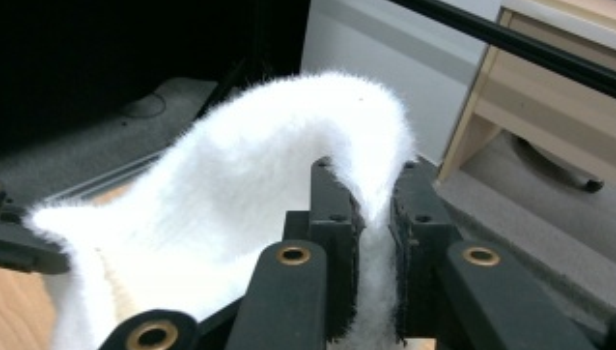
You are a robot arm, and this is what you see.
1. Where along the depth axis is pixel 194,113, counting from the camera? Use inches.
70.1 in.
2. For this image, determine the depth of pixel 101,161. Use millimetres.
Depth: 1499 mm.
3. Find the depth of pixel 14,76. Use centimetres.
Approximately 131.7 cm.
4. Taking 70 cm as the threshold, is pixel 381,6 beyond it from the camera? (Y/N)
Y
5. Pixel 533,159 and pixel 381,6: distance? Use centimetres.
Best guess: 92.4 cm.
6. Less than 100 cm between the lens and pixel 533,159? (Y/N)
N
